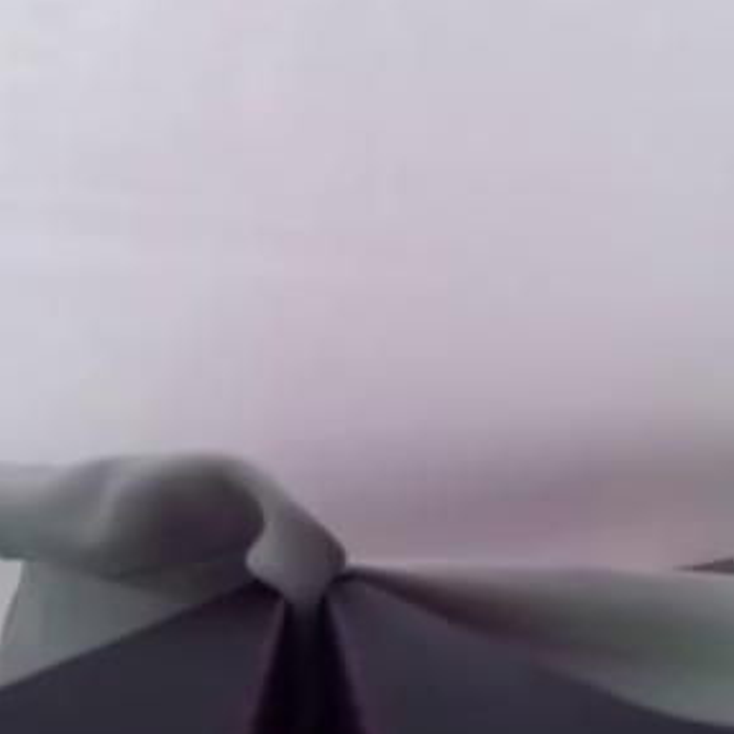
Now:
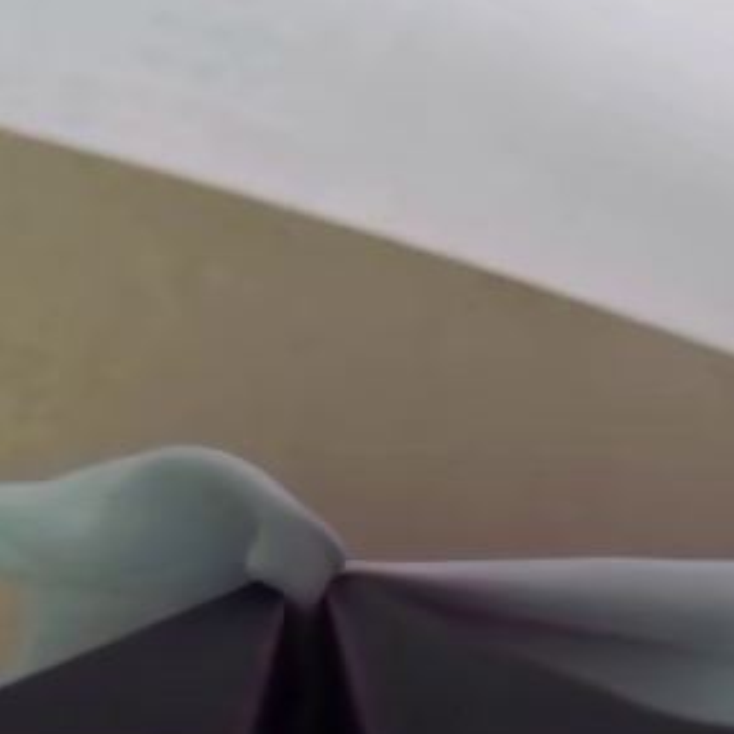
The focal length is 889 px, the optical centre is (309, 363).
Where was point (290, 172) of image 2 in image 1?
out of view
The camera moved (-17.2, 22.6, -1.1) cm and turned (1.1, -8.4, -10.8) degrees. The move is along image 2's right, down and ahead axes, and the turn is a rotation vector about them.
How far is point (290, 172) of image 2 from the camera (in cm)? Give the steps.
Match in image 1: out of view, so can't triangulate
Estimated depth ≈ 49.0 cm
